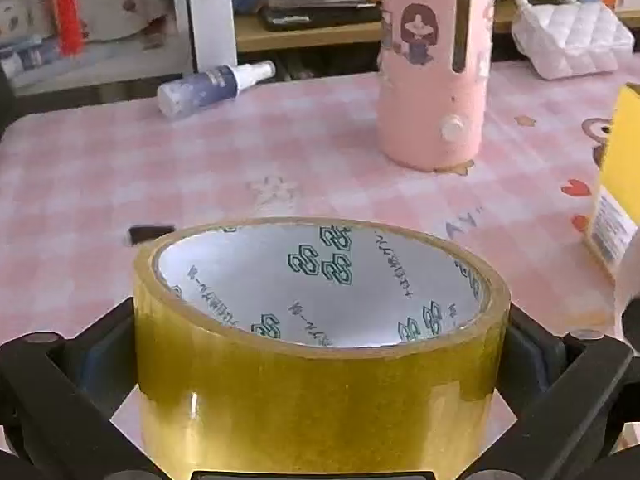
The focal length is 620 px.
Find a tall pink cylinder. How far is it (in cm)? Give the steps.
Location: (435, 54)
Edges: (380, 53), (489, 60)
Size in the image = √((489 − 380)² + (60 − 53)²) = 109 px
Actual size ≈ 8.1 cm
Depth = focal length × actual size ÷ size in the image = 620 × 8.1 ÷ 109 = 46.1 cm
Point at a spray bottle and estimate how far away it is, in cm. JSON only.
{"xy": [214, 84], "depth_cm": 56.1}
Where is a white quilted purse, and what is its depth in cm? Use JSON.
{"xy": [569, 35], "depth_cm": 60.5}
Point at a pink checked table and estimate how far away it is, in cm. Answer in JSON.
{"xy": [148, 180], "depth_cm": 47.3}
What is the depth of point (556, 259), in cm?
38.2
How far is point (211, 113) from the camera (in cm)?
56.6
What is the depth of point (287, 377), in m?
0.09
